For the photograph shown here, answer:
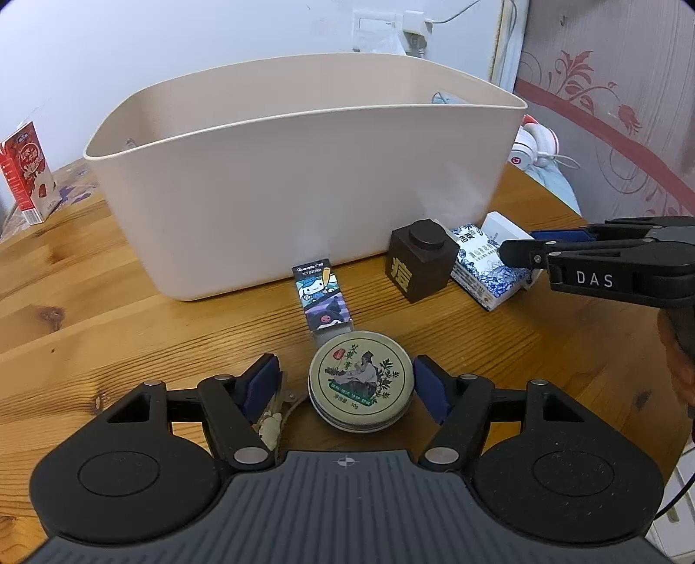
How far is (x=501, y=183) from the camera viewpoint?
33.3 cm

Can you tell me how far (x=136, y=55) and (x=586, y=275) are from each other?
0.65 meters

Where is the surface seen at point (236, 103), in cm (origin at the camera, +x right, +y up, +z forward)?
(-11.1, 18.1, 27.4)

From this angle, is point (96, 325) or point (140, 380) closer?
point (140, 380)

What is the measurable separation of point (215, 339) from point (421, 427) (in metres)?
0.13

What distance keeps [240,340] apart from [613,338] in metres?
0.28

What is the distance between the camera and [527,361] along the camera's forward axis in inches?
7.15

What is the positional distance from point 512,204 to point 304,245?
23.9cm

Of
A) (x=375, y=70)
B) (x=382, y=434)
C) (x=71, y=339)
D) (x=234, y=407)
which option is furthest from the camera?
(x=375, y=70)

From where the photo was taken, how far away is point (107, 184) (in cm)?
11.8

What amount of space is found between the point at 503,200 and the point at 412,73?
17.1 cm

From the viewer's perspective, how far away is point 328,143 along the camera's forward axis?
0.14 m

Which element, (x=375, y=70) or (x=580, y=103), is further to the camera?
(x=580, y=103)

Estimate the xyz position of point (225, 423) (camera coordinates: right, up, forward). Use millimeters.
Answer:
(-31, -35, 72)

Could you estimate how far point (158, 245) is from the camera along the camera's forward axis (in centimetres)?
15.2

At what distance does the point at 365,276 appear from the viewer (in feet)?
0.74

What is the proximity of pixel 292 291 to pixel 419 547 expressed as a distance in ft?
0.62

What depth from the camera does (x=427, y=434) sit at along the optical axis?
0.15 meters

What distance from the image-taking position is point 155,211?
0.14 meters

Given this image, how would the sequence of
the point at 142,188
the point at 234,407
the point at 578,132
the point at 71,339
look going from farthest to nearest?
the point at 578,132
the point at 71,339
the point at 142,188
the point at 234,407

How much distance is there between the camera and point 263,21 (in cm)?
40.9

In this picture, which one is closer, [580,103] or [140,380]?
[140,380]

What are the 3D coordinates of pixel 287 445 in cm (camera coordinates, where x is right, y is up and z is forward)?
(-3.0, -8.1, 14.7)
